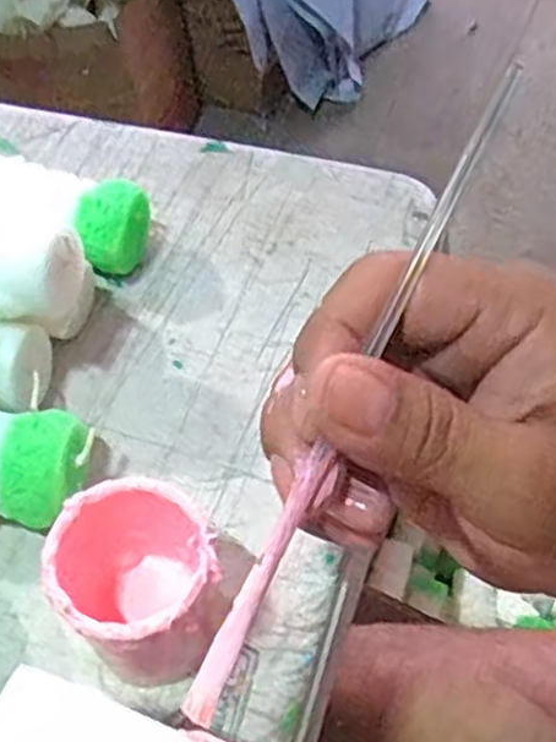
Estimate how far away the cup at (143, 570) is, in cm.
27.3
